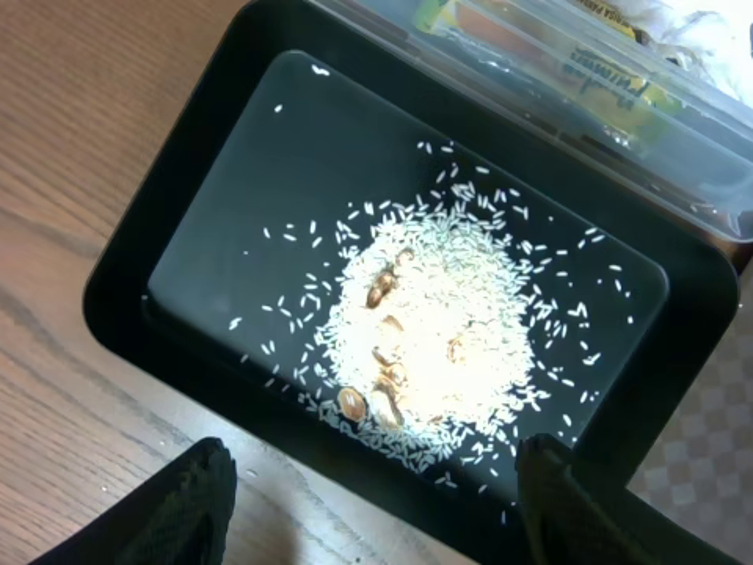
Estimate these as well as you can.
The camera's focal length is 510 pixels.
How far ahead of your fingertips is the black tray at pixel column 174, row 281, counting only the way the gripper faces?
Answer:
Around 17.7 centimetres forward.
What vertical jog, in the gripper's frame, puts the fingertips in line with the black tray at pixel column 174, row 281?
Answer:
Move 4.8 centimetres down.
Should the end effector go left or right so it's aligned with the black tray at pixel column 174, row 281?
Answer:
Confirmed: left.
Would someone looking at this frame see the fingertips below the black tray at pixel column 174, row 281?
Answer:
Yes.
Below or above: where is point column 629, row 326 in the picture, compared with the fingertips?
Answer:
Point column 629, row 326 appears above the fingertips in the picture.
